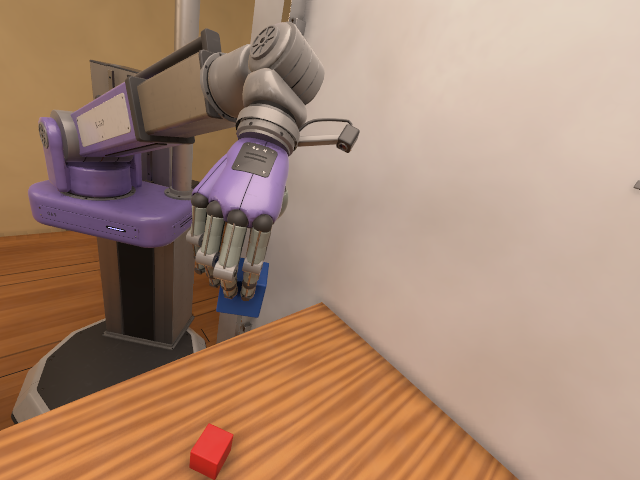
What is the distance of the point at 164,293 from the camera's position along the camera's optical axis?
1053 mm

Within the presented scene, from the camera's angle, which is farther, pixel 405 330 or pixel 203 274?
pixel 203 274

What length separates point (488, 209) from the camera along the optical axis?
0.51m

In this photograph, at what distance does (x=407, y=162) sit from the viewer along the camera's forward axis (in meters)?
0.61

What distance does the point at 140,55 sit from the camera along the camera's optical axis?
1923 mm

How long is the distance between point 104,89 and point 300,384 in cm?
92.3

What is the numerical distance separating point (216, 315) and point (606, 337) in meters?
1.71

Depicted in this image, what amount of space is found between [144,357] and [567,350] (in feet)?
4.24

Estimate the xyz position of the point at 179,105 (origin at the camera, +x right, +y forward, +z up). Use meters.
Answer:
(-0.191, 0.386, 0.183)

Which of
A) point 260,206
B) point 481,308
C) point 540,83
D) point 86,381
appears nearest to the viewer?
point 260,206

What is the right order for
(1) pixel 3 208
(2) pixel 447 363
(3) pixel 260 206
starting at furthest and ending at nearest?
1. (1) pixel 3 208
2. (2) pixel 447 363
3. (3) pixel 260 206

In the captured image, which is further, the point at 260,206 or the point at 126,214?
the point at 126,214

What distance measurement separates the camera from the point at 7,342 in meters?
1.28

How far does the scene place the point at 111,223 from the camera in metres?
0.68

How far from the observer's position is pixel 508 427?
1.749 feet

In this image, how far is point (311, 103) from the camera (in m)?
0.79

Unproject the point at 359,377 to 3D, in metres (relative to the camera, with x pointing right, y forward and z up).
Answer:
(0.091, 0.652, -0.316)

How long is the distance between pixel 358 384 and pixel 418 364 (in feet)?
0.48

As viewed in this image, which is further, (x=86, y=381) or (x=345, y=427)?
(x=86, y=381)

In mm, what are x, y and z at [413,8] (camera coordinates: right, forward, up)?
(183, 553, 452)

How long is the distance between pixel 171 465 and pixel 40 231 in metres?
2.40

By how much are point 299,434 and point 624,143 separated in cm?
66.7

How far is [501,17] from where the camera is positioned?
0.46 meters
